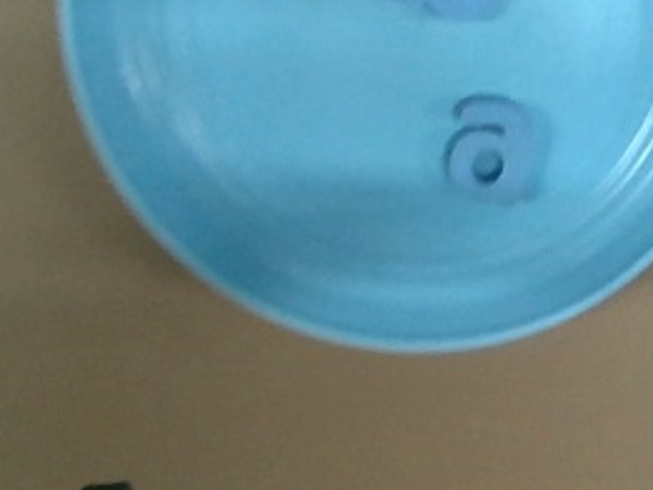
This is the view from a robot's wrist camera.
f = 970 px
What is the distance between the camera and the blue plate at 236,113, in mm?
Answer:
310 mm.
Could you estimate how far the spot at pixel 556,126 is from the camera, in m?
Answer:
Roughly 0.293 m from the viewpoint.
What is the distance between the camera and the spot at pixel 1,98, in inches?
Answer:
Somewhere near 12.9 in.
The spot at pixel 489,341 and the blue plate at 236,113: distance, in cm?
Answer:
It comes to 10.6 cm.
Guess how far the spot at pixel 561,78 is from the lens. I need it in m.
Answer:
Somewhere near 0.287 m.
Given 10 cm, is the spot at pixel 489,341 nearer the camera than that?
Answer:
nope
